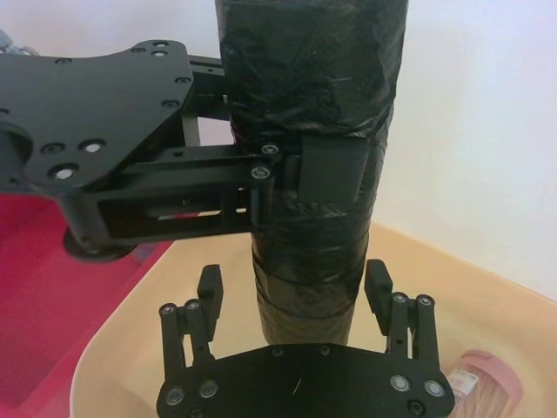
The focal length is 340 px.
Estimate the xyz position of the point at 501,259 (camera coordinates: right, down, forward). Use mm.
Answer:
(187, 42, 286)

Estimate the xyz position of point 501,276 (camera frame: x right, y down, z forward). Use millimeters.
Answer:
(194, 59, 297)

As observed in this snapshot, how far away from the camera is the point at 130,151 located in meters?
0.077

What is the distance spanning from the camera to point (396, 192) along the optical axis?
0.969ft

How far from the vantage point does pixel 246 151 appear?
9.9 centimetres

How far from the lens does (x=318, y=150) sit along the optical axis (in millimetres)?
95

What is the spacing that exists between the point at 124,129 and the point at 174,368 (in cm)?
8.7

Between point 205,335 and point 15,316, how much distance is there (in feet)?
0.819

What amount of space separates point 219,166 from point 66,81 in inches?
2.03

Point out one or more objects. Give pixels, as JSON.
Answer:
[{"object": "garbage bag", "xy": [313, 97]}]

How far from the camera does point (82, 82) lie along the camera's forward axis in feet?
0.319

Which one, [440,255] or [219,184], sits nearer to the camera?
[219,184]

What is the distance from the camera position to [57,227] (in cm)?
34.6

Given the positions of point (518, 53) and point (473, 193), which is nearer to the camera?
point (518, 53)

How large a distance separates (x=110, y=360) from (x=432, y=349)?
0.213 meters

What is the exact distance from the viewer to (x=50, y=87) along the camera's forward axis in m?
0.093

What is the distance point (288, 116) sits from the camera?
0.098 metres

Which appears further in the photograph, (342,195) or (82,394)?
(82,394)
